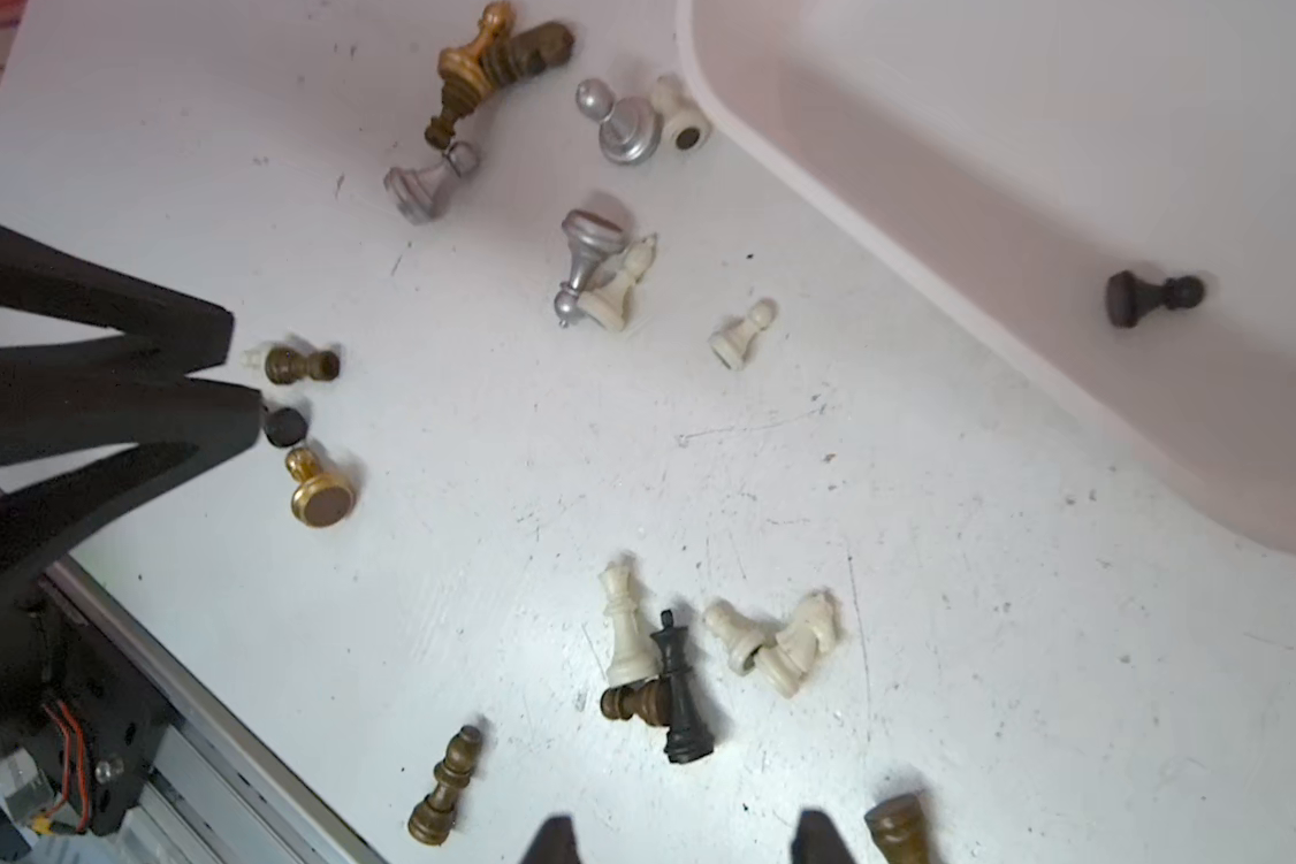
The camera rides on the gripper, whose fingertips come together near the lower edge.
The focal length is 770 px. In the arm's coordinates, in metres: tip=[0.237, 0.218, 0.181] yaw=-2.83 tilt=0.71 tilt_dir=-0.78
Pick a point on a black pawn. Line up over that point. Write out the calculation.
Black pawn: pixel (1156, 297)
Going straight down, the gripper lands at: (890, 659)
Offset right in the picture: about 0.083 m
Offset up in the picture: about 0.105 m
Picture right, in the arm's axes = (cos(yaw), sin(yaw)) = (cos(-2.83), sin(-2.83)) = (-0.952, -0.307)
Picture up, in the arm's axes = (-sin(yaw), cos(yaw)) = (0.307, -0.952)
Move = offset right * picture right + offset up * picture up = 0.083 * (-0.952, -0.307) + 0.105 * (0.307, -0.952) = (-0.047, -0.125) m
New position = tip + move = (0.237, 0.218) + (-0.047, -0.125) = (0.190, 0.093) m
Distance to move = sqrt((-0.047)^2 + (-0.125)^2) = 0.134 m
Lined up already (within 0.02 m)? 0.134 >= 0.02, so no
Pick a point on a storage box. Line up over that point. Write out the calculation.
Storage box: pixel (816, 119)
Going straight down, the gripper lands at: (890, 659)
Offset right in the picture: about -0.020 m
Offset up in the picture: about 0.181 m
Picture right, in the arm's axes = (cos(yaw), sin(yaw)) = (cos(-2.83), sin(-2.83)) = (-0.952, -0.307)
Picture up, in the arm's axes = (-sin(yaw), cos(yaw)) = (0.307, -0.952)
Move = offset right * picture right + offset up * picture up = -0.020 * (-0.952, -0.307) + 0.181 * (0.307, -0.952) = (0.075, -0.166) m
New position = tip + move = (0.237, 0.218) + (0.075, -0.166) = (0.312, 0.052) m
Distance to move = sqrt(0.075^2 + (-0.166)^2) = 0.182 m
Lined up already (within 0.02 m)? 0.182 >= 0.02, so no
